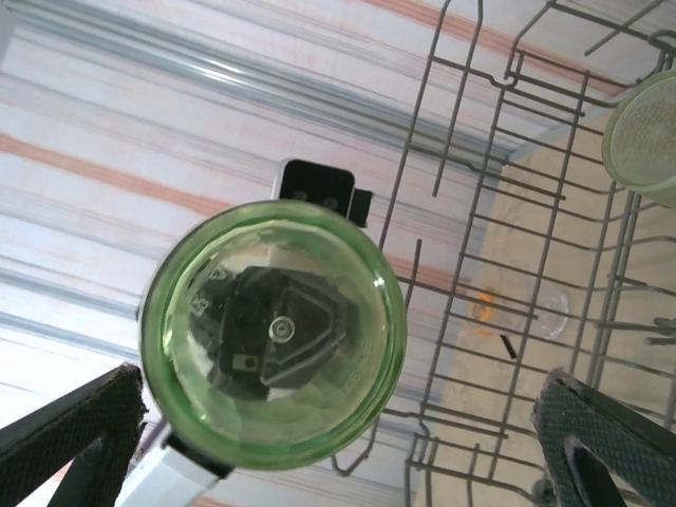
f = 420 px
**Question:** What is the Euclidean distance between pixel [182, 396] and pixel [443, 257]? Give it in cm.
**Answer:** The 3D distance between pixel [182, 396] and pixel [443, 257] comes to 75.7 cm.

**Question:** Compute the depth of pixel [477, 192] in camera coordinates. Give it in cm.
**Answer:** From the lens, pixel [477, 192] is about 39.5 cm away.

**Question:** Guess how far pixel [162, 90] is from the lens. Give it in cm.
**Answer:** Pixel [162, 90] has a depth from the camera of 77.3 cm.

**Question:** Let me know the depth of pixel [235, 222]. Give it in cm.
**Answer:** From where the picture was taken, pixel [235, 222] is about 9.3 cm away.

**Question:** i need the depth for pixel [352, 203]
Give it in cm.
**Answer:** The estimated depth of pixel [352, 203] from the camera is 24.4 cm.

